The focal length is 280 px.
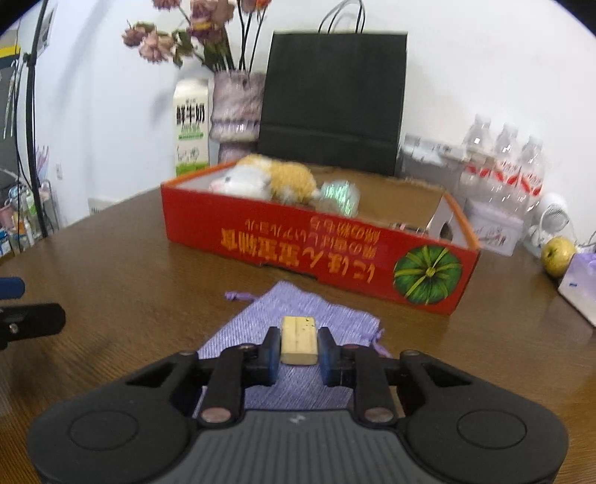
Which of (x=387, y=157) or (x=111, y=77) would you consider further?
(x=111, y=77)

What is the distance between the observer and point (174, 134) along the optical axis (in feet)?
1.525

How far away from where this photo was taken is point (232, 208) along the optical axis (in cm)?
24.9

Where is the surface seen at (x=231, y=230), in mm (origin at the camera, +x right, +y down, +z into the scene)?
(-66, -37, 263)

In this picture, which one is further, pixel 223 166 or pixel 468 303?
pixel 223 166

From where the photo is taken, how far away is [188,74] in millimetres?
562

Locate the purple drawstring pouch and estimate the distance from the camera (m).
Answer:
(279, 304), 0.211 m

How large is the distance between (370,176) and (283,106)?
20.5cm

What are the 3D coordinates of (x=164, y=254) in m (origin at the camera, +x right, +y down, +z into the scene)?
(-0.151, -0.015, 0.283)

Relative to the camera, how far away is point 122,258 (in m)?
0.269

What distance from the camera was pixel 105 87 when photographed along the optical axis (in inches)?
26.29

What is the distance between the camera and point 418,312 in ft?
0.755

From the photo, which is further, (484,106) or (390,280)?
(484,106)

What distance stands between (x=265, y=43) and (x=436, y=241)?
0.593 metres

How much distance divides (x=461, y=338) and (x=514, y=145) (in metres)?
0.450

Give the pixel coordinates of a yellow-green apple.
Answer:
(557,255)

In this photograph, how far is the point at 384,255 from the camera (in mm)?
220

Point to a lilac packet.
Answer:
(581, 283)

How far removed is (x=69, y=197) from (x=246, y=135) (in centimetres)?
123.9

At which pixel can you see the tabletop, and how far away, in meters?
(130, 283), 0.231 meters

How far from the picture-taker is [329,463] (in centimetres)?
4.2
